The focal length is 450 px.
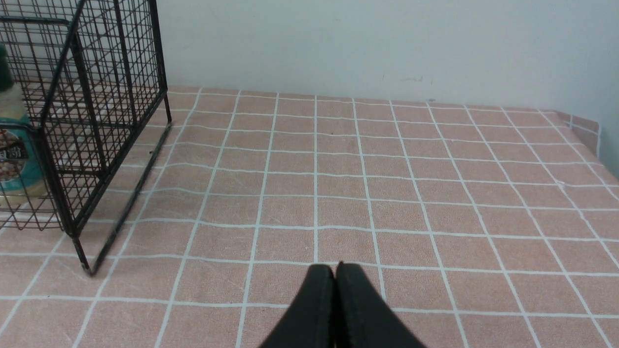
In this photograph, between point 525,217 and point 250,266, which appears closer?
point 250,266

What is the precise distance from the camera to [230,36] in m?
0.554

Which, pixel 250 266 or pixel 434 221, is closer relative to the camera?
pixel 250 266

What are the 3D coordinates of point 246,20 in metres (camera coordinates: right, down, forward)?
(-0.075, -0.183, 0.542)

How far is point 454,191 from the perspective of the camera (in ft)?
1.403

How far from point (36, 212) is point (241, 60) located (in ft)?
0.993

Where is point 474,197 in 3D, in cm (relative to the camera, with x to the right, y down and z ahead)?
(15.6, 2.2, 42.0)

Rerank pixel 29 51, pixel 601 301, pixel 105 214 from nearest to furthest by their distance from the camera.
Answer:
pixel 601 301
pixel 105 214
pixel 29 51

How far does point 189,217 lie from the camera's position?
0.376 metres

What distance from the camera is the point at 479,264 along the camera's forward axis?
347 millimetres

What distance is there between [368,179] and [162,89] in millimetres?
231

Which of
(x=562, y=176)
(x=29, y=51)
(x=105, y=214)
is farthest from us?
(x=29, y=51)

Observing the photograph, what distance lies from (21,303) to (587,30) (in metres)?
0.630

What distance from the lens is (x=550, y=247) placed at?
14.49 inches

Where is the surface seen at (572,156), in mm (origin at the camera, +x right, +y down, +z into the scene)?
(292, -19, 493)

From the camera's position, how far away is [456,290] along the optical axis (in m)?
0.323

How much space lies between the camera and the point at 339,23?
540 mm

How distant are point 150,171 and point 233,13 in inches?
8.90

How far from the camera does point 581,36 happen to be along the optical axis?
21.27 inches

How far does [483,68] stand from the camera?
0.568 m

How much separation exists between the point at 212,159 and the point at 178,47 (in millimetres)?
194

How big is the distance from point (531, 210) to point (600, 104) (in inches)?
11.32
